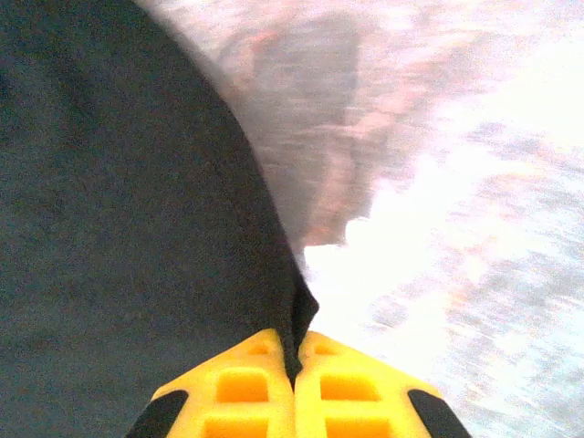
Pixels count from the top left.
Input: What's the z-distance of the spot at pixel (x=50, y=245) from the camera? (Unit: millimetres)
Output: 129 millimetres
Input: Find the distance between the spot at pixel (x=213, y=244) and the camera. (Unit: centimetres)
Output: 12.7 centimetres
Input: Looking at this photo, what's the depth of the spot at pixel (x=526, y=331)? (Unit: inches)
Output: 5.2 inches
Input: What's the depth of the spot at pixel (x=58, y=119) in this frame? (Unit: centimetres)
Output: 11.1 centimetres
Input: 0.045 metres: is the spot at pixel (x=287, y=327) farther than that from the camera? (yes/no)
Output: yes
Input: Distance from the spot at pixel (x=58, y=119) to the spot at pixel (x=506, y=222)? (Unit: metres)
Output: 0.146 metres
